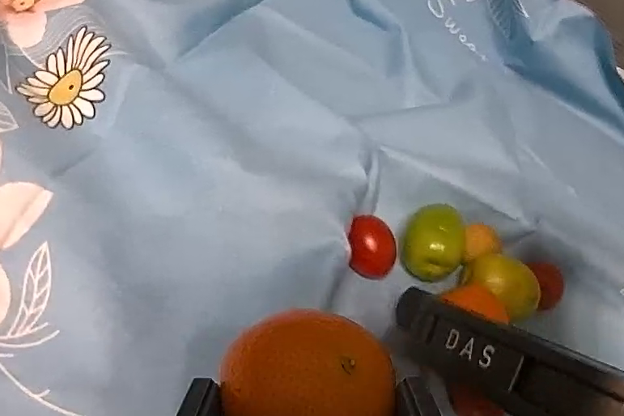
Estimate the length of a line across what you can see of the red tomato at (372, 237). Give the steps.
Actual size ≈ 3.0 cm
Edge pixels: (372, 215), (372, 278)
Size in pixels = 278 − 215 = 63 px
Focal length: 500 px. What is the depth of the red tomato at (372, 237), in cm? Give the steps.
Depth = focal length × actual size ÷ size in pixels = 500 × 3.0 ÷ 63 = 23.8 cm
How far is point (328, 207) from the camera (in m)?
0.214
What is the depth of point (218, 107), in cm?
25.2
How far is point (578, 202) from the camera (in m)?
0.340
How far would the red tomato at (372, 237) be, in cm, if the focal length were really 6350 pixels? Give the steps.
Depth = focal length × actual size ÷ size in pixels = 6350 × 3.0 ÷ 63 = 302.4 cm
